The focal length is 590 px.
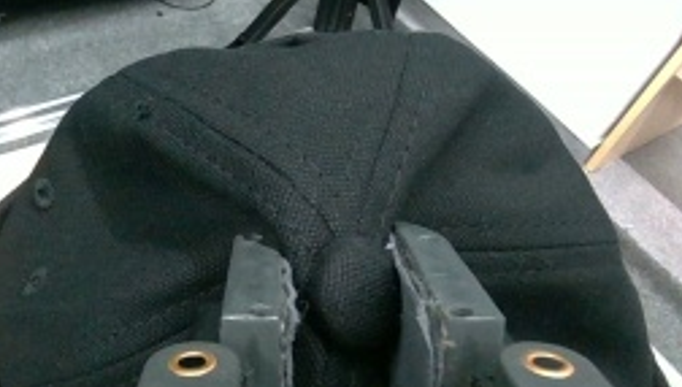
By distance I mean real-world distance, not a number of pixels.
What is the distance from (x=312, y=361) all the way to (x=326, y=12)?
64.79 inches

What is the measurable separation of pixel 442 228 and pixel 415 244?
0.084 feet

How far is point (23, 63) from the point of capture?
144.0 centimetres

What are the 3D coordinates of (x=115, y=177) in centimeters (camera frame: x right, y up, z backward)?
(-5.1, 0.4, -12.8)

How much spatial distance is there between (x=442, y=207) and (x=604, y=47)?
150.1 centimetres

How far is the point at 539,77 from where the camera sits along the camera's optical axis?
5.339 feet

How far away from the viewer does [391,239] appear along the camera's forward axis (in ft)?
0.35

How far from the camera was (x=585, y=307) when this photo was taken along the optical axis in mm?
129

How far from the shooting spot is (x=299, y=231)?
0.332ft

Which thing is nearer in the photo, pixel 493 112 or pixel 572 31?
pixel 493 112

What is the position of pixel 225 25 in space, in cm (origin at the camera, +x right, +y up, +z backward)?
(-33.6, 48.5, -171.3)

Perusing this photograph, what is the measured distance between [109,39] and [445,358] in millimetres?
1680

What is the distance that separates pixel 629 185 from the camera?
5.298 ft

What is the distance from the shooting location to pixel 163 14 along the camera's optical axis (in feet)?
5.52

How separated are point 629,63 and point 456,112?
1.47 m

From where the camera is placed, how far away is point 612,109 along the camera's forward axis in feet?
4.91

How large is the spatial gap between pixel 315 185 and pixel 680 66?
4.859 feet

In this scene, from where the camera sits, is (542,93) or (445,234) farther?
(542,93)

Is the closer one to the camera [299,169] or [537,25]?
[299,169]

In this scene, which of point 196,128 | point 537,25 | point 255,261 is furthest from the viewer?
point 537,25

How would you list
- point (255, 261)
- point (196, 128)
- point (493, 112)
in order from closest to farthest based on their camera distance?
1. point (255, 261)
2. point (196, 128)
3. point (493, 112)

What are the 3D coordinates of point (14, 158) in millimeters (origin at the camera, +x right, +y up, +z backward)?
(-297, 33, -512)

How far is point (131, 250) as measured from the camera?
12.3 centimetres
